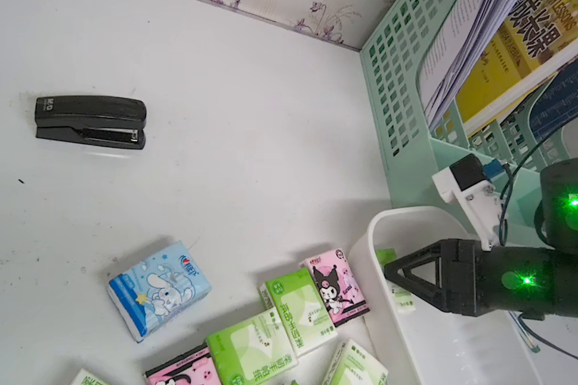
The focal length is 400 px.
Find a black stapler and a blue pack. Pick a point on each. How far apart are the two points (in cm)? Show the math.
Black stapler: pixel (101, 121), depth ≈ 39.8 cm
Blue pack: pixel (165, 282), depth ≈ 35.9 cm
Gap across the image ≈ 16.0 cm
Depth gap = 39.8 - 35.9 = 3.9 cm
Distance = √(gap across the image² + depth gap²) = √(16.0² + 3.9²) = 16.5 cm
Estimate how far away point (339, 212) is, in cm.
51.8
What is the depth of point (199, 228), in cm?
42.4
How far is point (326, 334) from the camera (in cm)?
39.5
